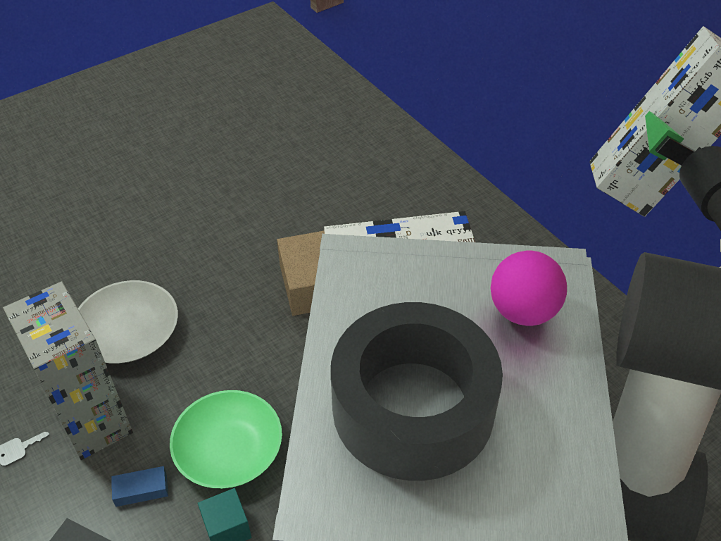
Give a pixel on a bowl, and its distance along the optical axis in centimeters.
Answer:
[129,319], 104.2 centimeters

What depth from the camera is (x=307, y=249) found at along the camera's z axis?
3.459ft

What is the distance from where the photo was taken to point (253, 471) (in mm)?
894

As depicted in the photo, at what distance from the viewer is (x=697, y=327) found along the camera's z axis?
0.59 m

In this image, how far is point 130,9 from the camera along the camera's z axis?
121.63 inches

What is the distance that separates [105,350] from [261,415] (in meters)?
0.22

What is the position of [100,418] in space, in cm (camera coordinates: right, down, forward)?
(-27.7, 15.8, 88.9)

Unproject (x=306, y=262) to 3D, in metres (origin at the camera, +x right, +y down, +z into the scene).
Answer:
(-0.067, -0.010, 1.039)

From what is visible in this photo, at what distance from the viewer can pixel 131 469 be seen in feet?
2.98

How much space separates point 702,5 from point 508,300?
290.9 centimetres

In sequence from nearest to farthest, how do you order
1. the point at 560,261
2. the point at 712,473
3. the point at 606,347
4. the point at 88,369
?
the point at 560,261 < the point at 88,369 < the point at 712,473 < the point at 606,347

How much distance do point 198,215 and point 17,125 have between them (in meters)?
0.37

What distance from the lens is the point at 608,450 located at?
0.57 meters

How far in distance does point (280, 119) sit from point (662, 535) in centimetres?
85.5

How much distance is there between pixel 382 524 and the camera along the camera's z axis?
0.54m

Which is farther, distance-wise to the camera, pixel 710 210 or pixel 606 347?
pixel 606 347

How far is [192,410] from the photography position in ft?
3.06

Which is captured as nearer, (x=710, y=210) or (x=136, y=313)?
(x=710, y=210)
